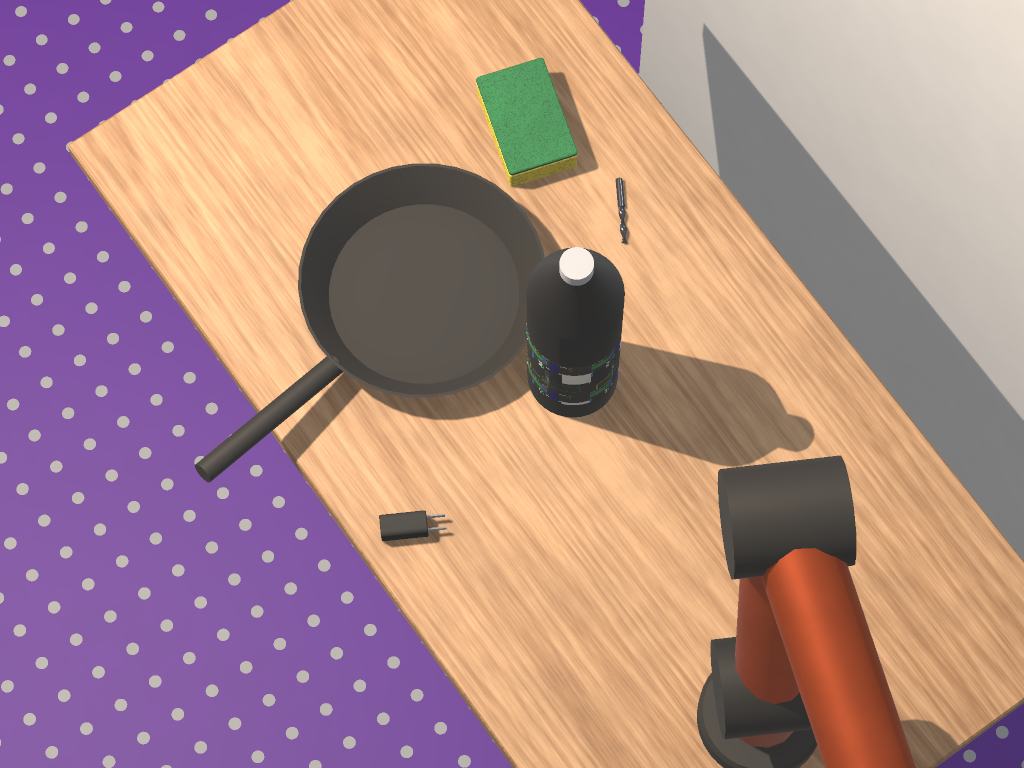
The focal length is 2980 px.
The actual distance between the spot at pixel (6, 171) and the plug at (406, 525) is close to 4 feet.
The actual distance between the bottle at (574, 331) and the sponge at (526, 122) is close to 1 foot.
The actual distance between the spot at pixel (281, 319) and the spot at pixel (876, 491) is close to 2 feet.
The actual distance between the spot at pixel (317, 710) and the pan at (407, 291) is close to 3 feet.
